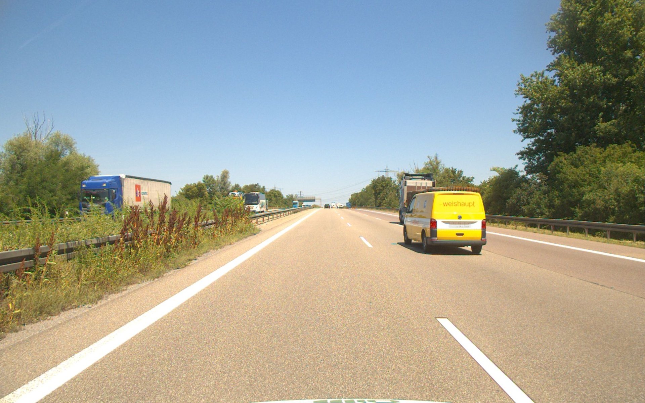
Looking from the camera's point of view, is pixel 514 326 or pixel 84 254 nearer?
pixel 514 326

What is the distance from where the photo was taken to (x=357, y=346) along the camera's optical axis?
5.87 m

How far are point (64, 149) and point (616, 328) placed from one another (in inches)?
2529

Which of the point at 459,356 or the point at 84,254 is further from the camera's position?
the point at 84,254

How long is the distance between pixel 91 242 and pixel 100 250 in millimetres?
563

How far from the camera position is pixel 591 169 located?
3300 centimetres

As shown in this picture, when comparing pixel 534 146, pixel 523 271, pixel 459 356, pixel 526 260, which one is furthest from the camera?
pixel 534 146

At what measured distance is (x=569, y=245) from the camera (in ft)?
68.6

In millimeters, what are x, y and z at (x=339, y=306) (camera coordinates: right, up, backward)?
(169, -1529, -8056)

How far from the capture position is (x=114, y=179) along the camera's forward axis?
44450mm

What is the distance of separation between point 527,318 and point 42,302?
6620 millimetres

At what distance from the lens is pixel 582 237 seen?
2561cm

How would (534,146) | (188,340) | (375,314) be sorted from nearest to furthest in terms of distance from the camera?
(188,340)
(375,314)
(534,146)

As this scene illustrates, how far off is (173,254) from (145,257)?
1.56m

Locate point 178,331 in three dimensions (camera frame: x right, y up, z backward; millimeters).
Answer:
(-1758, -1503, -6390)

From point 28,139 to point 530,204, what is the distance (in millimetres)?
49670

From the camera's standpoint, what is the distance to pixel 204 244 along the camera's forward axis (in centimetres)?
1848

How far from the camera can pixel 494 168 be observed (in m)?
49.6

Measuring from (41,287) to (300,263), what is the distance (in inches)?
256

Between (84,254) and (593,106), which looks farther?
(593,106)

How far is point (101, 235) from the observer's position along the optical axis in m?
11.2

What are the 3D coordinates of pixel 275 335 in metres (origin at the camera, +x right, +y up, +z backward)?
(-0.60, -1.50, -6.23)

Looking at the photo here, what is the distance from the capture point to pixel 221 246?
19.2m
